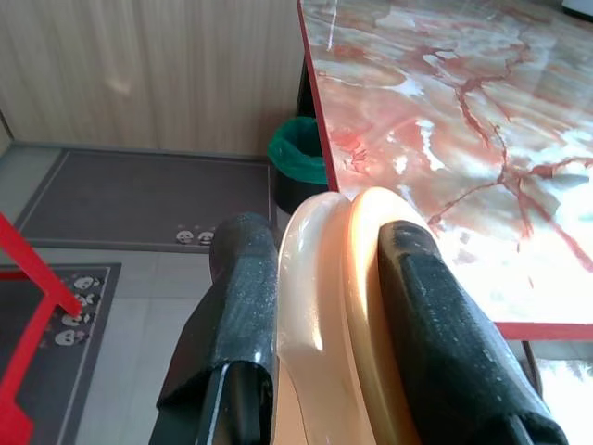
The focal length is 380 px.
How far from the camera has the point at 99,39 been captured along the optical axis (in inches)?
41.40

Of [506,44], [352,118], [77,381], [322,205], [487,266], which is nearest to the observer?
[322,205]

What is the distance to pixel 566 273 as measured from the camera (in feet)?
0.668

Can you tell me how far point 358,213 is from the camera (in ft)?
0.297

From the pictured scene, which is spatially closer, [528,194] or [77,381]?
[528,194]

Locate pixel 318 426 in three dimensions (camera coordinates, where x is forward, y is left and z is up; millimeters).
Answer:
(70, -3, -38)

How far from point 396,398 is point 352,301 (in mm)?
17

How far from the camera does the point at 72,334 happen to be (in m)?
0.858

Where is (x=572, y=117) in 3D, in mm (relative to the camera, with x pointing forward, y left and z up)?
(366, -264, 102)

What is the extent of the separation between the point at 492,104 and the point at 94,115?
4.058ft

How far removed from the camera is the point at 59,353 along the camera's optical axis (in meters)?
0.825

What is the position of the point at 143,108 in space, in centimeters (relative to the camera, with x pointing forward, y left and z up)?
(121.4, 51.8, 36.9)

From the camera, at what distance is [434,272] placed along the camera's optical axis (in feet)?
0.222

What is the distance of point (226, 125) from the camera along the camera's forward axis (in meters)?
1.285

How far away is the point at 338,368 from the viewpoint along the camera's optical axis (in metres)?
0.069

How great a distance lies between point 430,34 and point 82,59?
103.4 cm

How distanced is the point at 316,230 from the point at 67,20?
124.6 cm

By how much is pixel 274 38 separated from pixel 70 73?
0.623 m

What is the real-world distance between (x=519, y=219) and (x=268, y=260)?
0.702ft

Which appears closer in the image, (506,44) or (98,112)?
(506,44)

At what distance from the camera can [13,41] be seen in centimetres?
103.8

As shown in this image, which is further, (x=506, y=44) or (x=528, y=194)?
(x=506, y=44)

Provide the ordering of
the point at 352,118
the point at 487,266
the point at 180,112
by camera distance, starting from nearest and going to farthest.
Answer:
the point at 487,266 < the point at 352,118 < the point at 180,112
